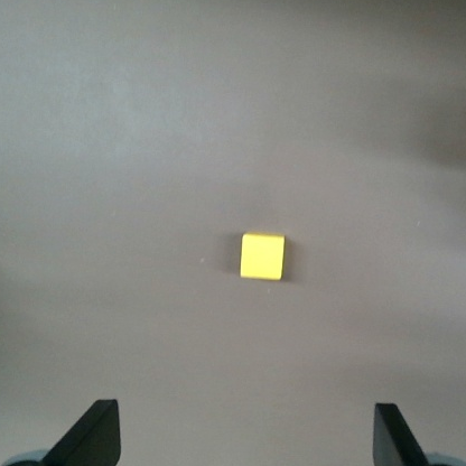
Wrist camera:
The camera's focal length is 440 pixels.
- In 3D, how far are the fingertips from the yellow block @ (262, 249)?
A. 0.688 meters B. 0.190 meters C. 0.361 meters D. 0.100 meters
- C
